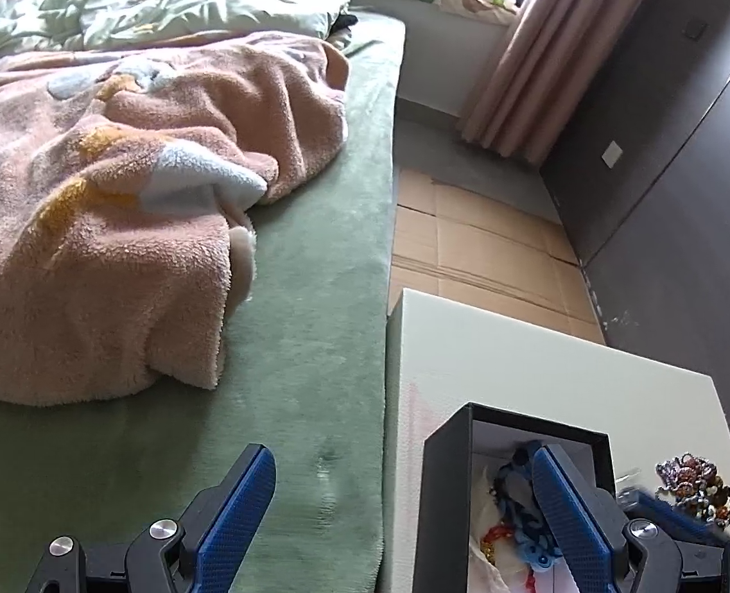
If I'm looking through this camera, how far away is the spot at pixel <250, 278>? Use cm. The spot at pixel <250, 278> lies at roughly 23.1 centimeters from the camera.
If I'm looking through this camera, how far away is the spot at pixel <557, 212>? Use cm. The spot at pixel <557, 212> lies at roughly 146.5 centimeters from the camera.
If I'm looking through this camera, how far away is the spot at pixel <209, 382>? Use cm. The spot at pixel <209, 382> lies at roughly 20.5 centimeters from the camera.
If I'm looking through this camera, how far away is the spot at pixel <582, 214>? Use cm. The spot at pixel <582, 214> lies at roughly 129.4 centimeters from the camera.
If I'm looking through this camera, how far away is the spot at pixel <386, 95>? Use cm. The spot at pixel <386, 95> lies at roughly 62.7 centimeters from the camera.
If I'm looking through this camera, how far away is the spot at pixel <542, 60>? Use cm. The spot at pixel <542, 60> lies at roughly 121.0 centimeters from the camera.
